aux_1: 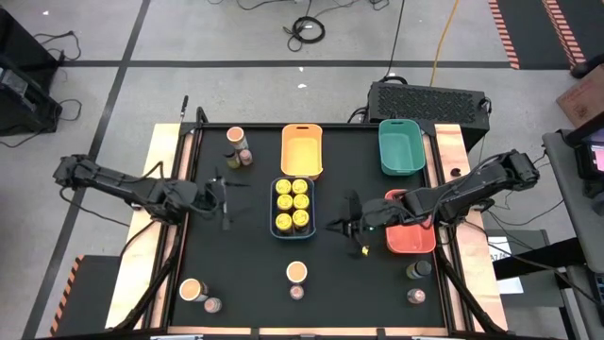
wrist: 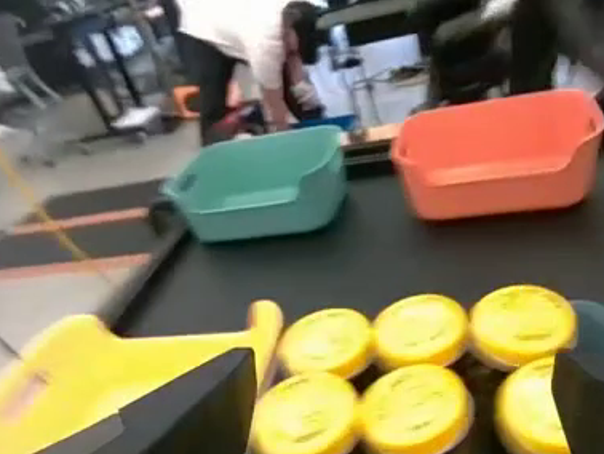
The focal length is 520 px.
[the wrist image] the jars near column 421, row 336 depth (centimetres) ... 26.8
